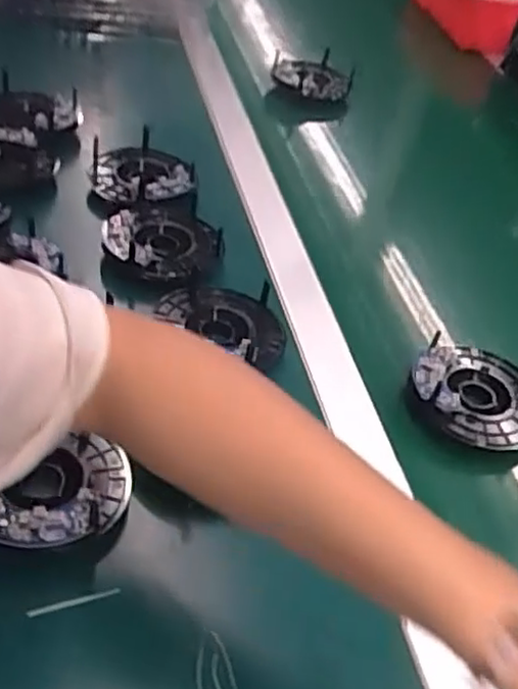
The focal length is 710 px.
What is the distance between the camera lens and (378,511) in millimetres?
245

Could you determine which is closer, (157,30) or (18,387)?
(18,387)

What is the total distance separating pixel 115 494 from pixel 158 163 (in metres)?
0.393

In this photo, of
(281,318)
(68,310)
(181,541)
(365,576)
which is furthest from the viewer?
(281,318)

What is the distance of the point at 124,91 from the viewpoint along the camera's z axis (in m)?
1.004

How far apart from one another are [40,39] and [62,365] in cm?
83.6

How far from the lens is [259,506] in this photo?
278 millimetres

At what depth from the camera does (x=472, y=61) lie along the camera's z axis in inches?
47.11

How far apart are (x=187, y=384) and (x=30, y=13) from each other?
839 millimetres

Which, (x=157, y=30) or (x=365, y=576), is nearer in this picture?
(x=365, y=576)

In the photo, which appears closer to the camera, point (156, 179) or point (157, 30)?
point (156, 179)

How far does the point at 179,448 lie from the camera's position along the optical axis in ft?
0.973

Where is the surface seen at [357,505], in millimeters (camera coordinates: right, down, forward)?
(34, 57, 247)

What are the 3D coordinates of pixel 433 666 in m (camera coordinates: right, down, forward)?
(0.095, 0.174, 0.374)

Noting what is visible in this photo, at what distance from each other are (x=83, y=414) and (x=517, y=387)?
378 mm

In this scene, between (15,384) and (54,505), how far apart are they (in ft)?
0.507

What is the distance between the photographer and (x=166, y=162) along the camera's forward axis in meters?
0.711

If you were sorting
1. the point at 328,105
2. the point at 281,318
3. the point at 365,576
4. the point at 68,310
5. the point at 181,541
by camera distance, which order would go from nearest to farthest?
the point at 365,576 < the point at 68,310 < the point at 181,541 < the point at 281,318 < the point at 328,105

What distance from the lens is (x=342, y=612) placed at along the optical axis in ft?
1.293

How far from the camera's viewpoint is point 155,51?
958 millimetres

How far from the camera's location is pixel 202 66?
3.035 feet

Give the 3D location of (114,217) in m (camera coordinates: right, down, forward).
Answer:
(-0.122, -0.104, 0.611)
